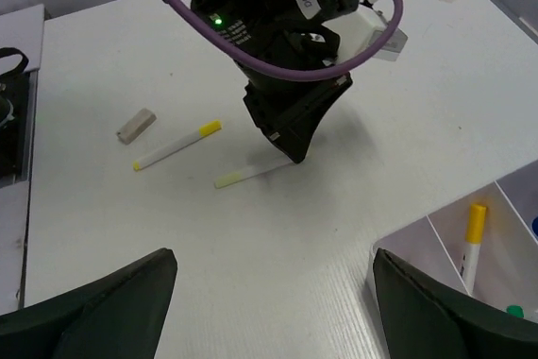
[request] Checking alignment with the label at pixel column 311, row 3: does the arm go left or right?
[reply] Right
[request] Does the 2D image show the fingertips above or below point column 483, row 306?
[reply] Above
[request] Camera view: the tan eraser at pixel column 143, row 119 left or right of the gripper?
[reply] Left
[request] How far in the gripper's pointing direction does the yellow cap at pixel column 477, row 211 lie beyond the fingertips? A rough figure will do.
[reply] Around 4 inches
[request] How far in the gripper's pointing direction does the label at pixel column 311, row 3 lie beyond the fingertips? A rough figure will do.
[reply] Around 7 inches
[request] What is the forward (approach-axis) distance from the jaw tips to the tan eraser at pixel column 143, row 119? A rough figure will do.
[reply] Around 13 inches
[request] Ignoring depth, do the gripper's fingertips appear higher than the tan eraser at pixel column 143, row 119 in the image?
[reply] No
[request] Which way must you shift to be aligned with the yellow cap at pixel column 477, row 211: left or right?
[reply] Right
